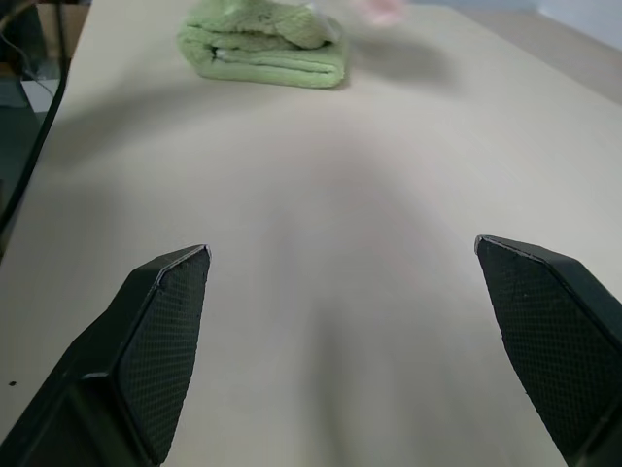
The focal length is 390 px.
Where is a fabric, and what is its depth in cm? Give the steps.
Pixel: (259, 41)
Opposite edges: (179, 33), (344, 49)
Size in the image = √((344 - 179)² + (49 - 33)²) = 166 px
True size ≈ 16.2 cm
Distance = focal length · true size / size in the image = 390 · 16.2 / 166 = 38.1 cm
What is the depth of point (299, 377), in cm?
15.8
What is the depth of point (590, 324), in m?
0.062
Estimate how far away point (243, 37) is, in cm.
35.5
